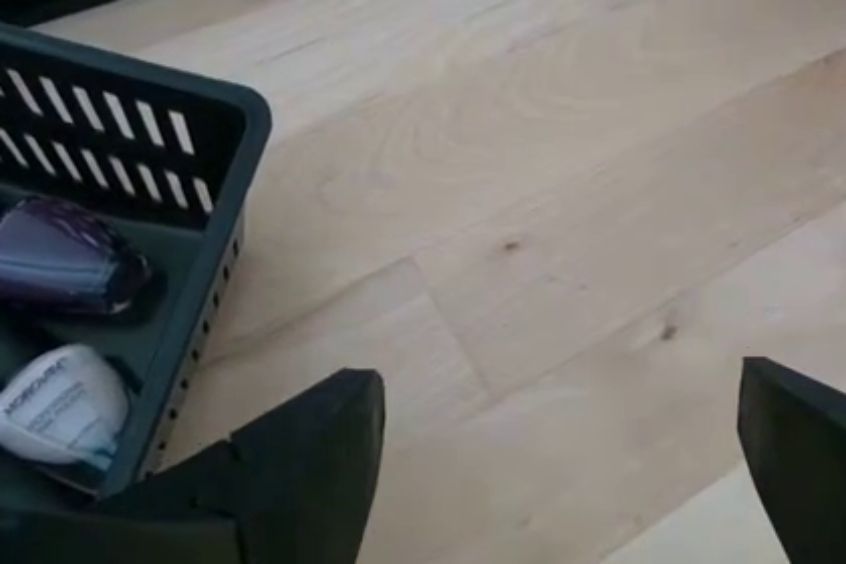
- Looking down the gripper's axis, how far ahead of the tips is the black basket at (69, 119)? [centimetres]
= 5.0
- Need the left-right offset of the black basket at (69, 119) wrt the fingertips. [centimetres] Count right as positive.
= -10.5
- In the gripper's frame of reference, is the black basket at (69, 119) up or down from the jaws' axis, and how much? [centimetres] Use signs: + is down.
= -3.7
